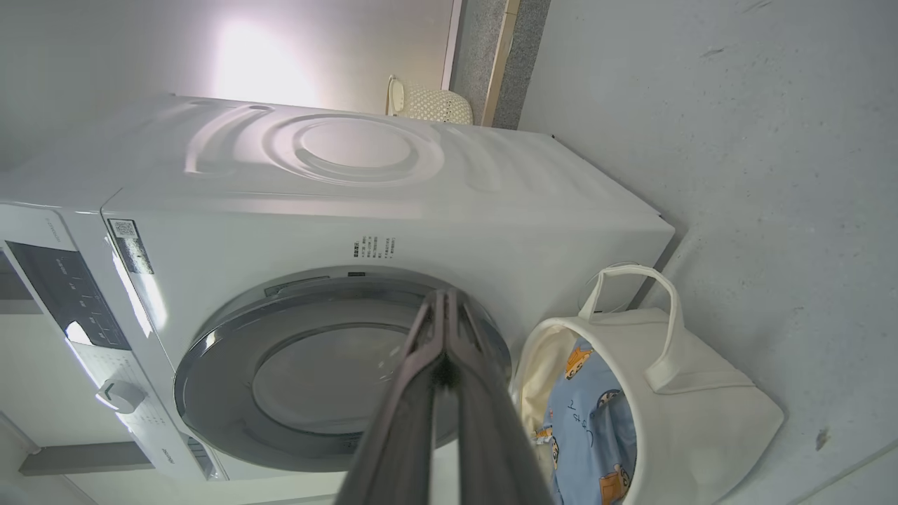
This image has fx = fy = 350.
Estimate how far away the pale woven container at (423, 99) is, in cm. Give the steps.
True span: about 24.6 cm
Endpoints: (386, 95), (470, 105)
Span in the image = sqrt((470 - 386)^2 + (105 - 95)^2) = 85 px
Distance = focal length * true span / span in the image = 350 * 24.6 / 85 = 101.3 cm
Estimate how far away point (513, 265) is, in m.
0.468
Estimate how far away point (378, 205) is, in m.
0.399
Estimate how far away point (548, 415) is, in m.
0.482
